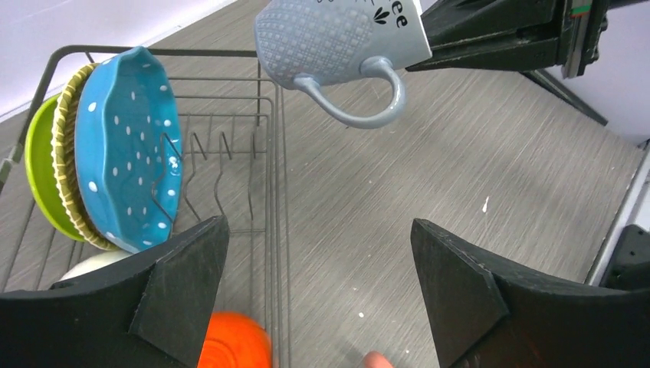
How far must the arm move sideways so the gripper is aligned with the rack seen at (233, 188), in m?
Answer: Left 0.115 m
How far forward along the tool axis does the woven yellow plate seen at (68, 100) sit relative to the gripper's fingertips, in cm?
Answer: 13.0 cm
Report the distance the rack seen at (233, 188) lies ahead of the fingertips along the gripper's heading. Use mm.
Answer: 192 mm
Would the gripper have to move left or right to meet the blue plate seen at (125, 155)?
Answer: Left
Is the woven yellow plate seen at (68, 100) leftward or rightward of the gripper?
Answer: Left
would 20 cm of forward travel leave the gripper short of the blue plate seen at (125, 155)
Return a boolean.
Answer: False
